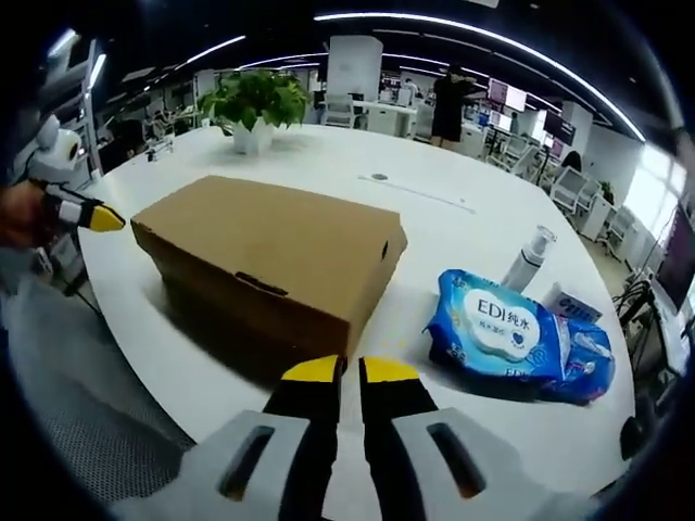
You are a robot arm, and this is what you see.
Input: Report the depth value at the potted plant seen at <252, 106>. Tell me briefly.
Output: That's 20.5 in.
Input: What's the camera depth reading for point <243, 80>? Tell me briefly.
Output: Estimated at 18.1 in.
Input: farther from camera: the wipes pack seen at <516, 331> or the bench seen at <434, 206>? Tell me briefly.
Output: That's the bench.
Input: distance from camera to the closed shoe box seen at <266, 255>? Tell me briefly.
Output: 6.3 in.
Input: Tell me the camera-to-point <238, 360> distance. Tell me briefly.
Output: Point <238, 360> sits about 7.6 in away.
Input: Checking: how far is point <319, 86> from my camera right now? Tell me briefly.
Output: Looks like 178.6 in.
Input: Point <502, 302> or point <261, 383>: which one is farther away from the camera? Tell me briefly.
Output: I'd go with point <502, 302>.
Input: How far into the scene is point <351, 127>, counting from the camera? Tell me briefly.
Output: I'd say 117.3 in.
